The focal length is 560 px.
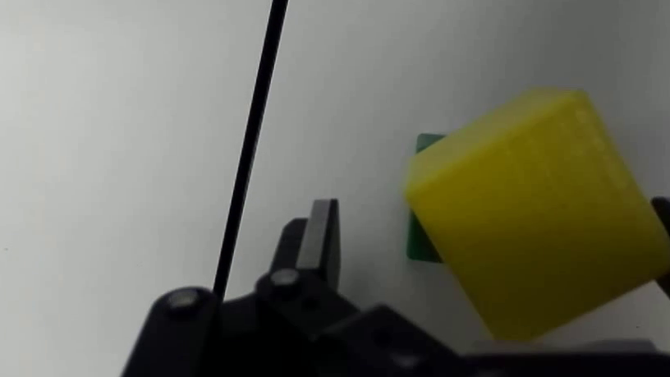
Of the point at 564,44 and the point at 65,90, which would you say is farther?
the point at 65,90

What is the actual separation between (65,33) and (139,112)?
5.6 cm

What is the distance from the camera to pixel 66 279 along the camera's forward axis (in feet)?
1.090

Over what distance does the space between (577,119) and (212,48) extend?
0.680 ft

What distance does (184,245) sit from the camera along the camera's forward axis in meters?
0.316

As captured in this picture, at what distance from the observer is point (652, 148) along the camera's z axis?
0.263 m

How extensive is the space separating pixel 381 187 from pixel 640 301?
5.69 inches

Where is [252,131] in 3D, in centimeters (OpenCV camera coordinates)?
(-4.3, -3.0, 29.7)

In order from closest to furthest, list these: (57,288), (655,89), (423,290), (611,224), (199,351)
(199,351), (611,224), (655,89), (423,290), (57,288)

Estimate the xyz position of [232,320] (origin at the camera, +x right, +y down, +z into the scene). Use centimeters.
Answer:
(-2.0, 2.7, 11.9)

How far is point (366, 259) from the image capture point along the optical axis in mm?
300

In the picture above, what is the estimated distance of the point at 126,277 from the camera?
12.82 inches

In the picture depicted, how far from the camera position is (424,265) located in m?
0.295

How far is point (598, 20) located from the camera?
254 mm

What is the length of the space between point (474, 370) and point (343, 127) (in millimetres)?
211

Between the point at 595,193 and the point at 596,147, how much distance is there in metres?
0.011

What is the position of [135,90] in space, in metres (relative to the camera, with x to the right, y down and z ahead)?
(-0.104, -0.052, 0.301)

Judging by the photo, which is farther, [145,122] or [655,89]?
[145,122]

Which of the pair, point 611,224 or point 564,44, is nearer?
point 611,224

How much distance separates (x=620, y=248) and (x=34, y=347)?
0.330 metres

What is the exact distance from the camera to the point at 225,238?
0.312 meters

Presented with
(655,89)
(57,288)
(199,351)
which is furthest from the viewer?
(57,288)

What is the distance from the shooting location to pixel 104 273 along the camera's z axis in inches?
12.89
